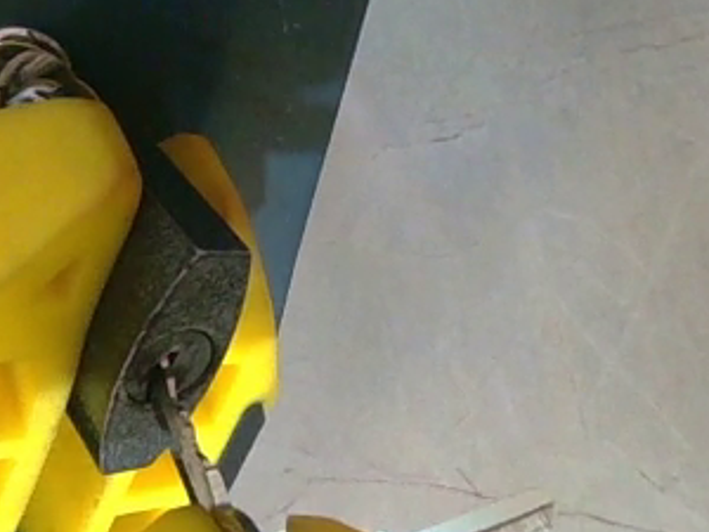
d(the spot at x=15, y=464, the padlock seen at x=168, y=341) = 22 mm
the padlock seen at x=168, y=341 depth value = 100 mm
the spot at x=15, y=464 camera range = 99 mm
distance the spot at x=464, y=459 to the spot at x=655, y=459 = 49 mm
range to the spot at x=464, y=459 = 214 mm
